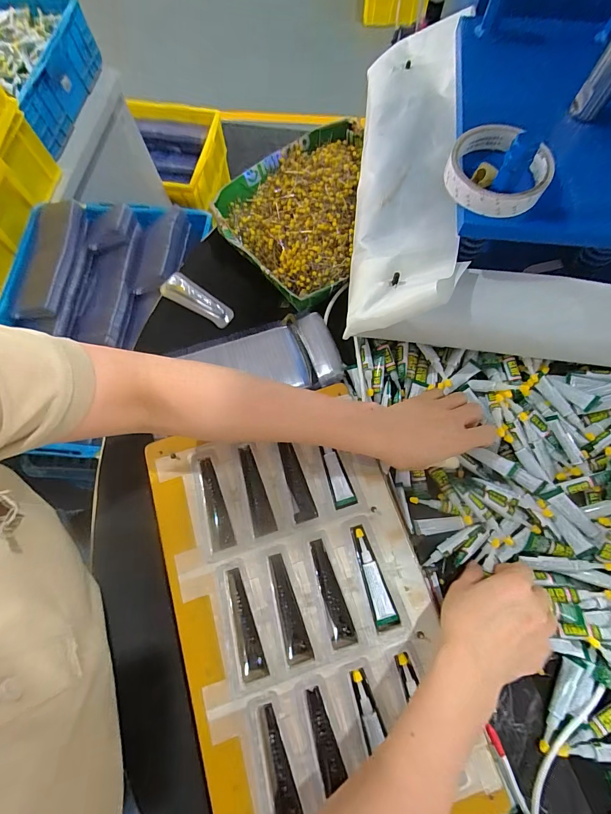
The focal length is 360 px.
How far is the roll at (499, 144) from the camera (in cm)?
32.9
